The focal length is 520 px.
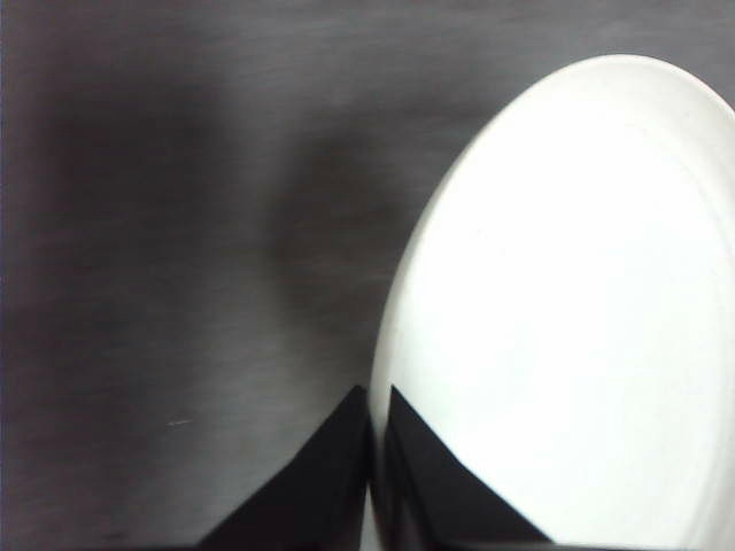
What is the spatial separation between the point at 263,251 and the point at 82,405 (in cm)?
9.8

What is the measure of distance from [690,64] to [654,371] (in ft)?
1.01

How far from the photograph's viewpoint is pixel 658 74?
143 millimetres

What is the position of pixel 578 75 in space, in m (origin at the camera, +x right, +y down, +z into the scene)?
(0.049, -0.049, 0.128)

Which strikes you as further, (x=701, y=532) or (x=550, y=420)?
(x=701, y=532)

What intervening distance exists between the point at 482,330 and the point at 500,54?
0.803 ft

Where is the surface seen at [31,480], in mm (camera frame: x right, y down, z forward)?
(-132, 78, 200)

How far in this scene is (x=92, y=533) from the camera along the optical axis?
0.20 metres

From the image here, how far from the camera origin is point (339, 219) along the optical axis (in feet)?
0.87

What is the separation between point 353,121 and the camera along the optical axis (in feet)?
0.91

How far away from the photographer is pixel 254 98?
0.855 ft

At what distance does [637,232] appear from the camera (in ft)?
0.58

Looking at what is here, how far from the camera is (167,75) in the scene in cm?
24.7

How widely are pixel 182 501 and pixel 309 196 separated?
148 mm

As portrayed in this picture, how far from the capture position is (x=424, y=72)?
11.83 inches

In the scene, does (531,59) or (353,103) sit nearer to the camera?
(353,103)

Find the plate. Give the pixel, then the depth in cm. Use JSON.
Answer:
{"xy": [564, 311], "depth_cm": 15.5}
